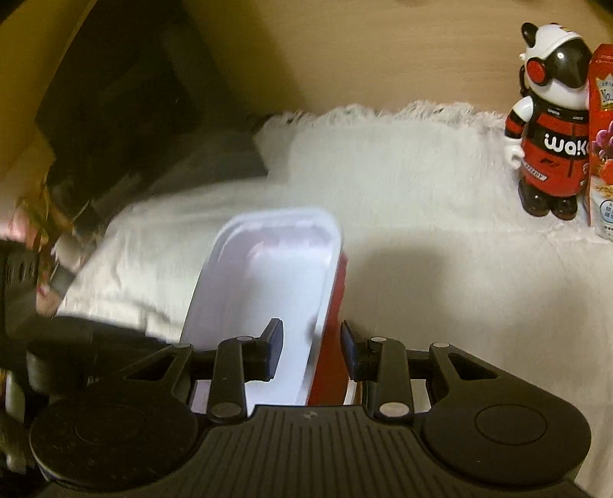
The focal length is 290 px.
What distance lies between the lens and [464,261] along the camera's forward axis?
0.304 metres

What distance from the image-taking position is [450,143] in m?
0.347

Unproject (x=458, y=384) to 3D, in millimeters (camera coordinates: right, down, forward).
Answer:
(40, 34, 63)

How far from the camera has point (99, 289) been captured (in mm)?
602

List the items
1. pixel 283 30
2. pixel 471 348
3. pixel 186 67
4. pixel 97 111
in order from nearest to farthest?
pixel 471 348
pixel 186 67
pixel 283 30
pixel 97 111

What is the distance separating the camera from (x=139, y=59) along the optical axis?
293 mm

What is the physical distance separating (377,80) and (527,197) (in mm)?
271

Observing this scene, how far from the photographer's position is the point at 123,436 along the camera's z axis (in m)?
0.041

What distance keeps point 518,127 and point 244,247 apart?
310 millimetres

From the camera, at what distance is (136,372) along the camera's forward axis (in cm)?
6.6

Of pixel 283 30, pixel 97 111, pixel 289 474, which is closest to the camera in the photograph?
pixel 289 474

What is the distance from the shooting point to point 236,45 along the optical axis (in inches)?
14.47

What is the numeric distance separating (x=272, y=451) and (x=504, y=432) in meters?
0.049

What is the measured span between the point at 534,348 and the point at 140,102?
2.093 feet

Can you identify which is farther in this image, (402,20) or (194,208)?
(194,208)

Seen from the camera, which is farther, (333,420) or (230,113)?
(230,113)

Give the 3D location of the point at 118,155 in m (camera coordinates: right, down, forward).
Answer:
(-0.418, -0.226, 0.496)

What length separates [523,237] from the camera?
0.932 feet

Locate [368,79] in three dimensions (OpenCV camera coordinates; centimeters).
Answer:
(8.8, -26.7, 35.9)

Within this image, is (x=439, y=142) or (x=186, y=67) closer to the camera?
(x=186, y=67)

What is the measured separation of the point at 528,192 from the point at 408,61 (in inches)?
9.55

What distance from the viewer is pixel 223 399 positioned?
0.061m

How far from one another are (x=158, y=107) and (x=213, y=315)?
1.259 feet
